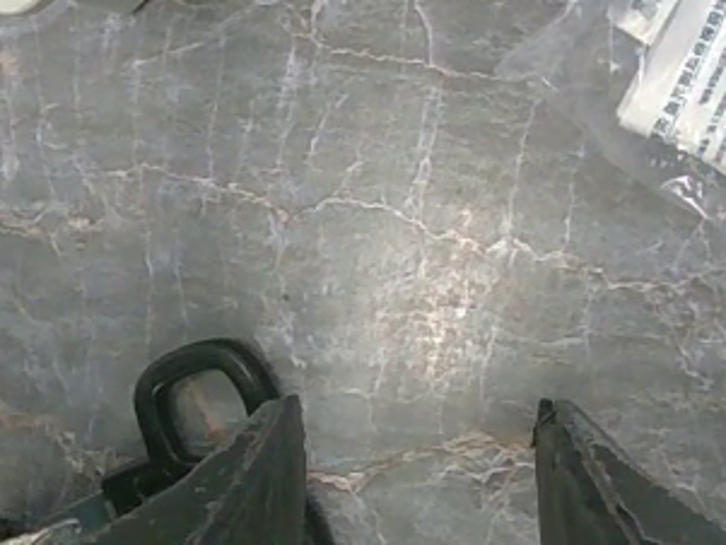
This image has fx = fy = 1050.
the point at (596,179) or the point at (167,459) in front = point at (596,179)
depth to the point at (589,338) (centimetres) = 19
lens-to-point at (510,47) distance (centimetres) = 20
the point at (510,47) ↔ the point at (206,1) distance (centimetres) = 7
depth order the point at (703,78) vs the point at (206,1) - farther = point at (206,1)
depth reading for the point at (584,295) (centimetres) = 19
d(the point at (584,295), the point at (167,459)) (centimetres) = 10
